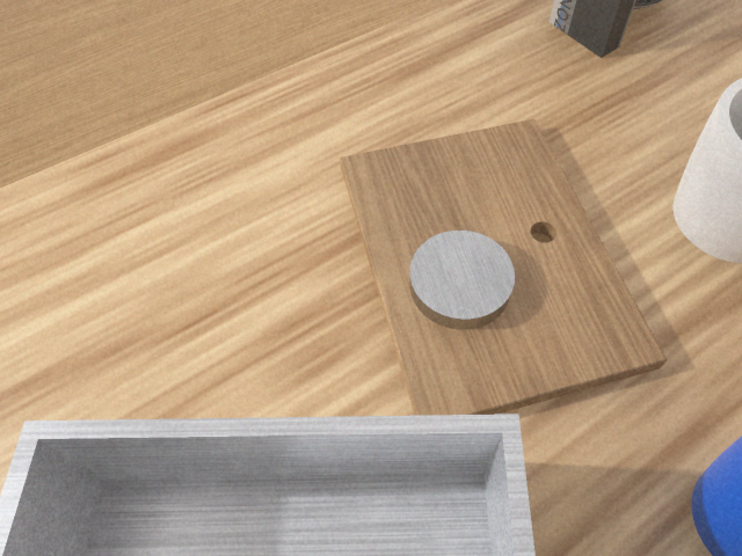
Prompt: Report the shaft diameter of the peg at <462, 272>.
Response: 4.3 cm

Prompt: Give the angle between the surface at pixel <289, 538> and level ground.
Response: 0°

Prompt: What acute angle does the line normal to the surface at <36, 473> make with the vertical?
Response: 90°

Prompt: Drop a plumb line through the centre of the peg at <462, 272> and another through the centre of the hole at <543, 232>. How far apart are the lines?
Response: 4.7 cm

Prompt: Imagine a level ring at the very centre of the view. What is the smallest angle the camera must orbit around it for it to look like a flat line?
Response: 58°

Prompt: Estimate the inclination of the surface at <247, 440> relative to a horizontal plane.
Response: 89°

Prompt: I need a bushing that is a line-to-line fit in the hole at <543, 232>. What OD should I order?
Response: 1.2 cm

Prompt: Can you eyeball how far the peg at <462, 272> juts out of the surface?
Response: 0.9 cm

